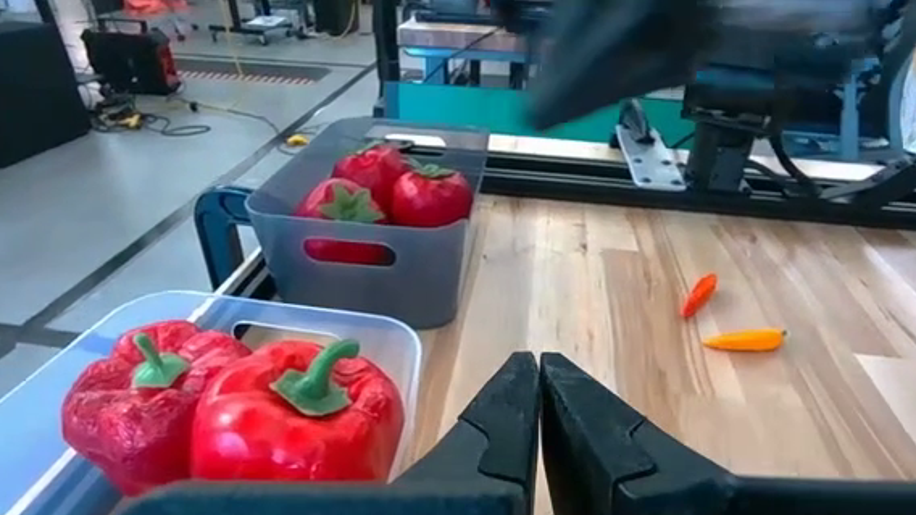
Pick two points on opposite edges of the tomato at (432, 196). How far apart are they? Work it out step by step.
Physical span ≈ 6.0 cm
Endpoints: (394, 196), (473, 196)
Apparent span = 473 − 394 = 79 px
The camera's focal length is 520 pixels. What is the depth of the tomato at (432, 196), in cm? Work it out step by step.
Depth = focal length × physical span / apparent span = 520 × 6.0 / 79 = 39.5 cm
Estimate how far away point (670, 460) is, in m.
0.062
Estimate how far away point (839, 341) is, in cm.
36.2
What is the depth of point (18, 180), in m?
2.533
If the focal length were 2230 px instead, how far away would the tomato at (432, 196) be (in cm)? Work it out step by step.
Depth = focal length × physical span / apparent span = 2230 × 6.0 / 79 = 169.4 cm
